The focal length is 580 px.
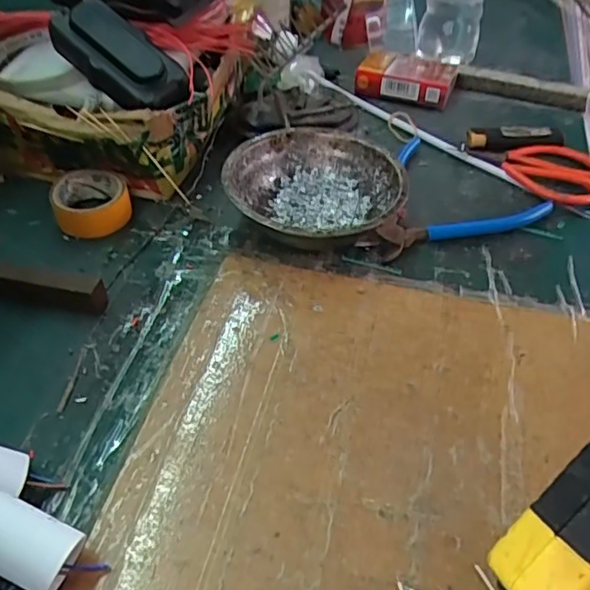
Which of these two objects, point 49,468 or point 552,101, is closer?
point 49,468

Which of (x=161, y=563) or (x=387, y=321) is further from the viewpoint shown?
(x=387, y=321)

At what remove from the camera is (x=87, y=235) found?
41.3cm

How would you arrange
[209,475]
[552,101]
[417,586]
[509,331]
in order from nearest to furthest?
1. [417,586]
2. [209,475]
3. [509,331]
4. [552,101]

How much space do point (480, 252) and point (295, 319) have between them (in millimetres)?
149

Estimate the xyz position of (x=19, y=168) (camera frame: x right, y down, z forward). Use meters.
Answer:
(-0.215, -0.099, 0.451)

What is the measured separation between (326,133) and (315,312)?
0.524 ft

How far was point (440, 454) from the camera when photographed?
29.9 cm

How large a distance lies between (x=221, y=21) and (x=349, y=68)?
0.151m

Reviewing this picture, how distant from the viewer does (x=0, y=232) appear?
0.421 metres

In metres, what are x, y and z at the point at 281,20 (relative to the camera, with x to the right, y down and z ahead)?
(-0.014, -0.291, 0.612)

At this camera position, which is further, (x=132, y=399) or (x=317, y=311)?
(x=317, y=311)

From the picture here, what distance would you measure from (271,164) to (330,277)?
0.115 meters

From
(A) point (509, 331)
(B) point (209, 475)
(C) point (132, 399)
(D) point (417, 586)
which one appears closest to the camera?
(D) point (417, 586)

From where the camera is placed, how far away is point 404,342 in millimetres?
350

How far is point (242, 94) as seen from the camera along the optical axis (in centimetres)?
53.9

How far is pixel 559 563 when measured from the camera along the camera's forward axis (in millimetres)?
161

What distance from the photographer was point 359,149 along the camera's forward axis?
440 mm

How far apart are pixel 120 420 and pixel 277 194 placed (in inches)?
8.33

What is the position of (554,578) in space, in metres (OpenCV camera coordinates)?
(0.072, 0.079, 0.160)

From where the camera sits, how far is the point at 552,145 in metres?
0.496

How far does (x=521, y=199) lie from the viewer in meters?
0.454

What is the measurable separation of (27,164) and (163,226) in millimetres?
125
